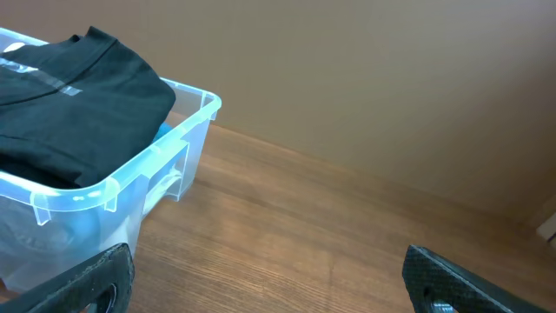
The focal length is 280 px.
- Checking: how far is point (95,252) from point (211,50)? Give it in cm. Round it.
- approximately 46 centimetres
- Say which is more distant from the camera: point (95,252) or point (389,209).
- point (389,209)
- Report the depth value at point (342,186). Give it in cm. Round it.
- approximately 55 centimetres
